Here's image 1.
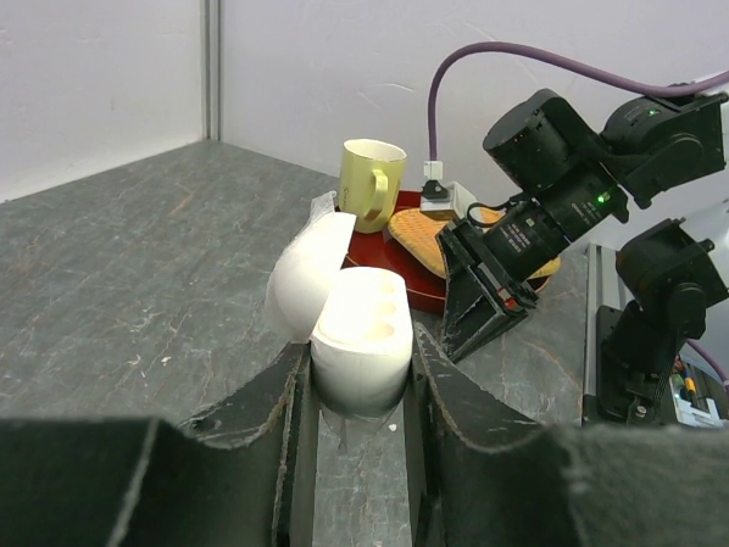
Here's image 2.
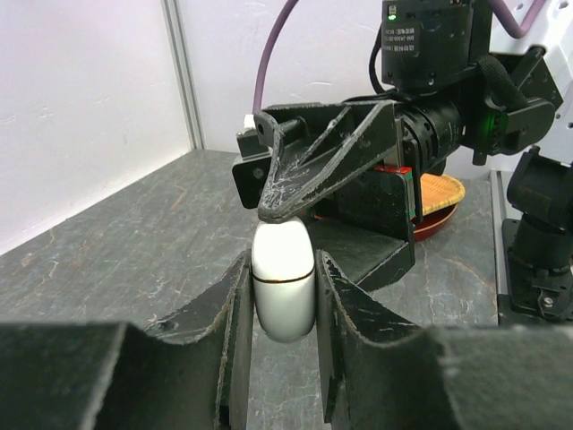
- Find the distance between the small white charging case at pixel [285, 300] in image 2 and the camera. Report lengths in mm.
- 119 millimeters
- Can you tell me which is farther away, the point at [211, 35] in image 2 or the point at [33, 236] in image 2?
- The point at [211, 35] in image 2
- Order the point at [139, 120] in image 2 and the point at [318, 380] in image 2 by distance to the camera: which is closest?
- The point at [318, 380] in image 2
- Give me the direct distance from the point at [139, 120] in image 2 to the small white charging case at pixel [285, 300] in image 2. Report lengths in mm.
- 799 millimeters
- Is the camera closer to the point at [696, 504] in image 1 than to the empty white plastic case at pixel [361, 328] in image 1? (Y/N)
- Y
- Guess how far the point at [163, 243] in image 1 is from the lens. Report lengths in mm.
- 573 millimeters
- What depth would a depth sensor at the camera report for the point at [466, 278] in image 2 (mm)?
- 445 millimeters
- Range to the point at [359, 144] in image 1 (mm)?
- 641 millimeters
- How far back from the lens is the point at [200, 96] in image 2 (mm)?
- 905 millimeters
